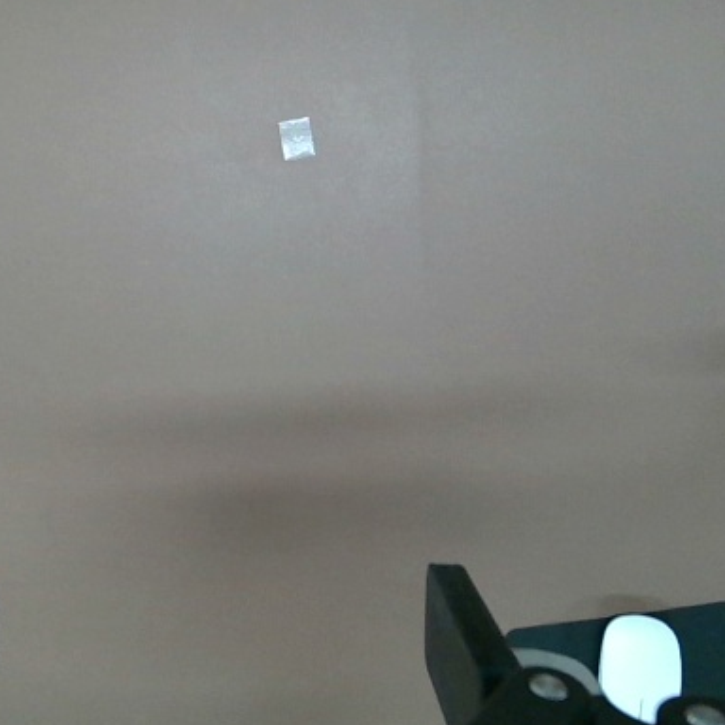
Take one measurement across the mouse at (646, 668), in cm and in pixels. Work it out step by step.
Real size ≈ 5.9 cm
Edges: (599, 668), (680, 668)
Apparent size = 680 − 599 = 81 px
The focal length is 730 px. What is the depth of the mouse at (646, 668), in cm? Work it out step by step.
Distance = focal length × real size ÷ apparent size = 730 × 5.9 ÷ 81 = 53.2 cm
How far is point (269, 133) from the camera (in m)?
0.560
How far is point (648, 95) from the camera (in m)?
0.533
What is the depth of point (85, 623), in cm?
60.4
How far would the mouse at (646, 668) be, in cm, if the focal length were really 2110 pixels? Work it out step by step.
Distance = focal length × real size ÷ apparent size = 2110 × 5.9 ÷ 81 = 153.7 cm
